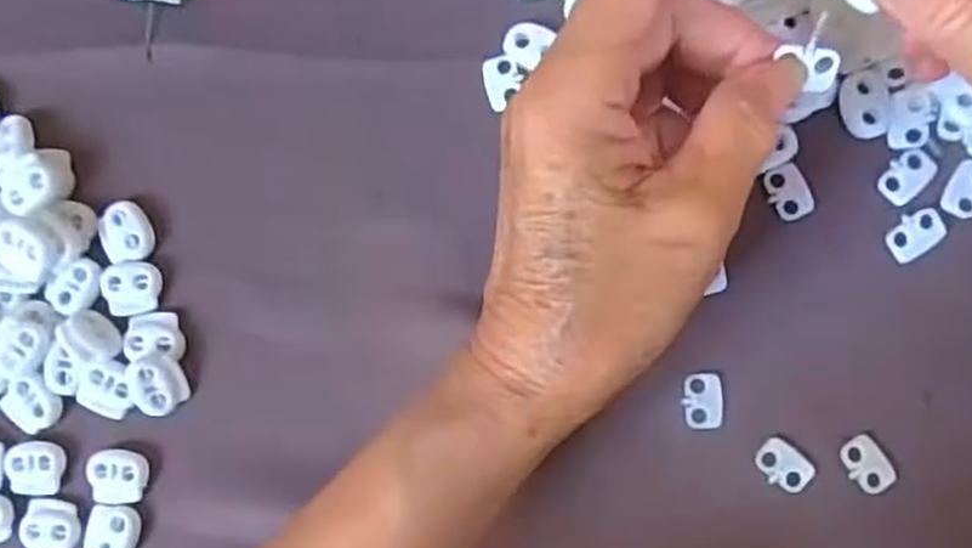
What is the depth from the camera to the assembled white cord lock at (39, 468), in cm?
32.4
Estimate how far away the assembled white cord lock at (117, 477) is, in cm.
31.8
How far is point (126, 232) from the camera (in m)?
0.320
